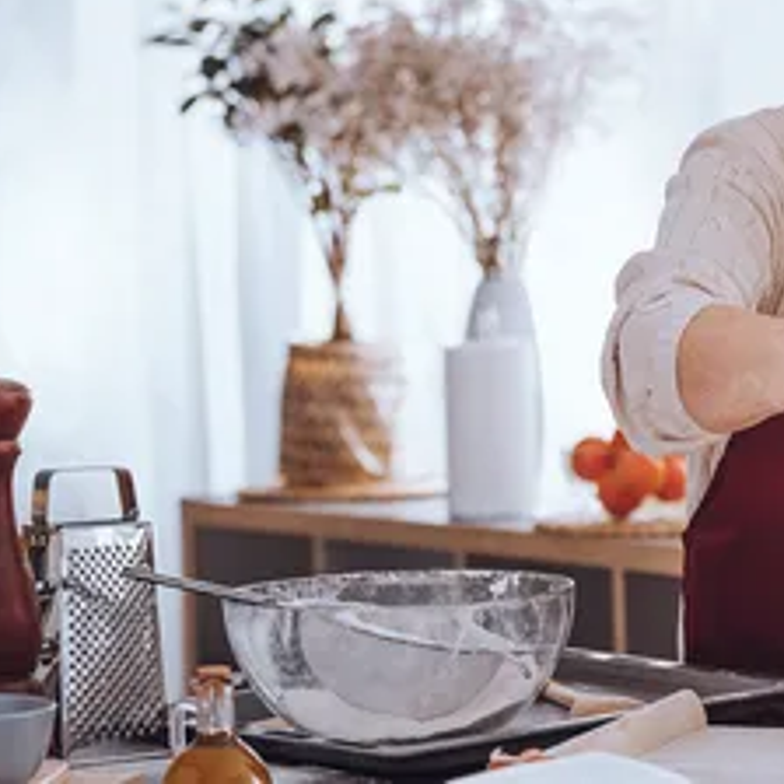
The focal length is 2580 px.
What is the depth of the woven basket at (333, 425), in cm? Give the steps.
Edge pixels: (340, 339), (340, 492)
True size ~ 21.8 cm
Size in the image = 492 - 339 = 153 px
Distance from the camera = focal length * true size / size in the image = 2580 * 21.8 / 153 = 367.6 cm
